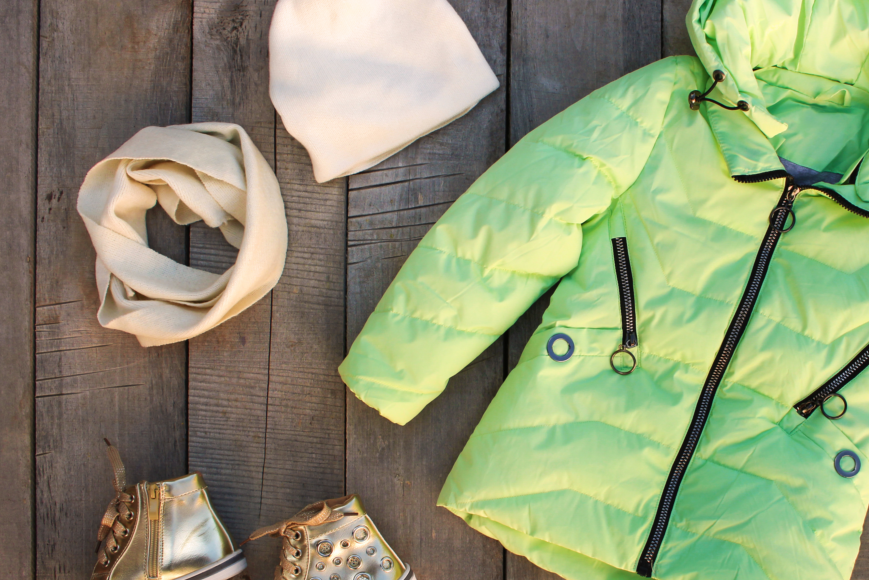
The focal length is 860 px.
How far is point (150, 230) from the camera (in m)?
0.819
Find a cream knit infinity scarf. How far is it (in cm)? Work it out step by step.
Location: (189, 197)
Opposite edges: (141, 343), (224, 124)
Size in pixels = √((224 - 141)² + (343 - 124)²) = 234 px
Actual size ≈ 21.4 cm
Distance from the camera = focal length × actual size / size in pixels = 860 × 21.4 / 234 = 78.6 cm
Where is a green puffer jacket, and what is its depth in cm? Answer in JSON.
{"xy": [738, 309], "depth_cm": 72.3}
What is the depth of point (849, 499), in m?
0.714
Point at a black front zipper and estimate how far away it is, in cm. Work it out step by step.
Location: (716, 375)
Opposite edges: (640, 572), (791, 182)
Size in pixels = √((791 - 640)² + (572 - 182)²) = 418 px
Actual size ≈ 35.3 cm
Distance from the camera = focal length × actual size / size in pixels = 860 × 35.3 / 418 = 72.6 cm
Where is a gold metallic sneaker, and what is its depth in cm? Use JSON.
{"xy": [149, 550], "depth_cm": 75.4}
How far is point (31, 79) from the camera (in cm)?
82.5
